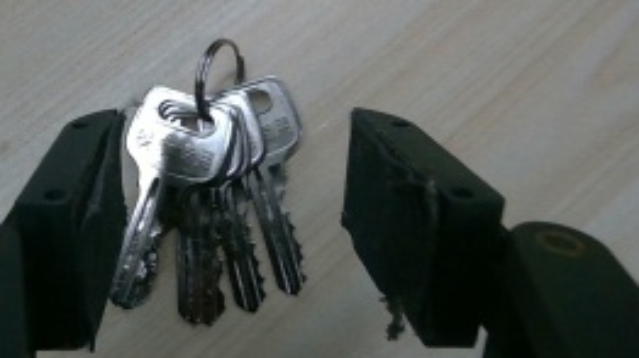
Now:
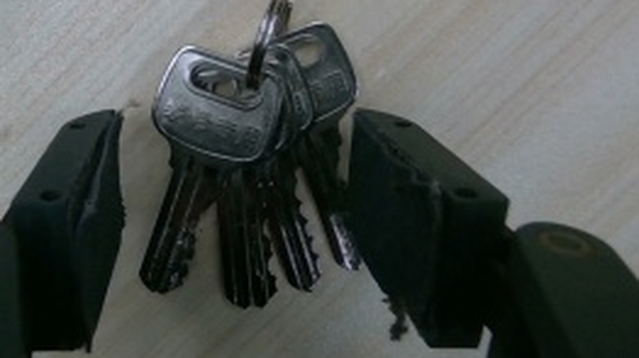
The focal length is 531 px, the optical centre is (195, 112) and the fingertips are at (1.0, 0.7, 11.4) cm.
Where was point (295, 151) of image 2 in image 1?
[246, 181]
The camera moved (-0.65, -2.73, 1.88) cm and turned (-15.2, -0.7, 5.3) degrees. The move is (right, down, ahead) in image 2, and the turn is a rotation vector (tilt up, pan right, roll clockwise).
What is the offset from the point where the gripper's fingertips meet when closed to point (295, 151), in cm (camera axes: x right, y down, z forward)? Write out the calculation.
In image 1: (246, 181)
Lens distortion: small
Corrected for the turn = (246, 181) rotated by (15.2, 0.7, -5.3) degrees = (252, 34)
Parallax in y = 34 − 151 = -117 px
Pixels from centre = 34 − 112 = -78 px
Depth = (focal length × move down − pixels from centre × move ahead) / parallax = (531 × (-2.73) − (-78) × 1.88) / (-117) = (-1449.63 − (-146.64)) / (-117) = -1302.99 / (-117) = 11.1 cm
Right of the camera = (x − centre x) × depth / focal length = (295 − 195) × 11.1 / 531 = 2.1 cm
Down from the camera = (y − centre y) × depth / focal length = (151 − 112) × 11.1 / 531 = 0.8 cm
Offset = (right, down, depth) − fingertips = (2.1, 0.8, 11.1) − (1.0, 0.7, 11.4) = (1.1, 0.1, -0.3) cm
If I closed now, would that point be between the fingertips? yes
